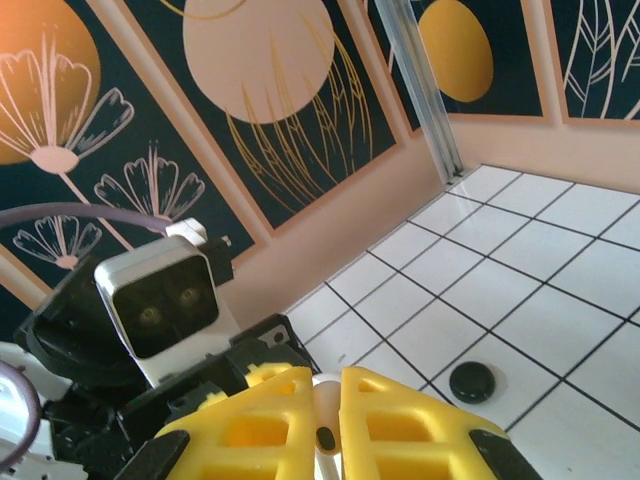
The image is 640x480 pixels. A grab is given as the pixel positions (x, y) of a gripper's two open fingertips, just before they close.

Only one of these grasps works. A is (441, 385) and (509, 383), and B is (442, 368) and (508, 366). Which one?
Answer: A

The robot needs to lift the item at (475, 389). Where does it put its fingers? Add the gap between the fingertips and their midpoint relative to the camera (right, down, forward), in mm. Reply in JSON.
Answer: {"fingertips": [[443, 396], [503, 375]], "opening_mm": 70, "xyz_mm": [173, 160, 443]}

